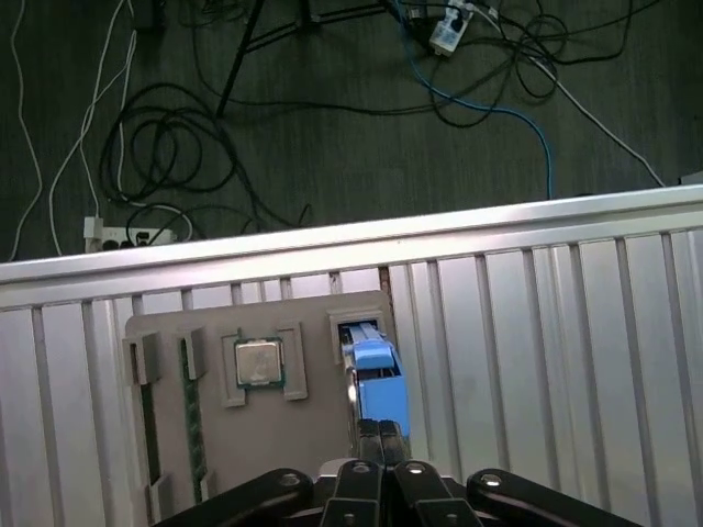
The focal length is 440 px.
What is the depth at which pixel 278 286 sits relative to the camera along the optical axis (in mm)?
351

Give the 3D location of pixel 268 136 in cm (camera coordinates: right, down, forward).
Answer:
(-23.1, -36.8, 120.3)

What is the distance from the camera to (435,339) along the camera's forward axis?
35.4 centimetres

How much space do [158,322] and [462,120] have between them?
3.594 feet

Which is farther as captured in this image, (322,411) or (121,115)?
(121,115)

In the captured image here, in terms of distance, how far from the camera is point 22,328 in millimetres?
343

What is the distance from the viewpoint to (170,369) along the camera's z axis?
13.19 inches

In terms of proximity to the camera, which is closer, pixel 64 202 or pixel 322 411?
pixel 322 411

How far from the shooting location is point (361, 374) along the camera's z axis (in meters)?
0.19

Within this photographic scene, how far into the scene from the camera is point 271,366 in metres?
0.33

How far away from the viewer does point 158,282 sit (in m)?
0.35

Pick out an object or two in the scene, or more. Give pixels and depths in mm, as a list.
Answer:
- green memory stick (192, 427): 320 mm
- grey holder plate (264, 438): 338 mm
- disk (371, 362): 196 mm
- processor chip (257, 362): 328 mm

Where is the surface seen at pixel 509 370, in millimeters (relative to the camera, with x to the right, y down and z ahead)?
(129, 83, 355)

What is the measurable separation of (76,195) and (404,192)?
914 mm

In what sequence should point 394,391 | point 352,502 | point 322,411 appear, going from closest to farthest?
point 352,502 < point 394,391 < point 322,411

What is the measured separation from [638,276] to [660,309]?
0.03 m

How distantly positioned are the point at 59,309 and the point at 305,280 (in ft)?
0.65

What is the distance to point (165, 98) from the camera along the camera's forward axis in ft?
3.95
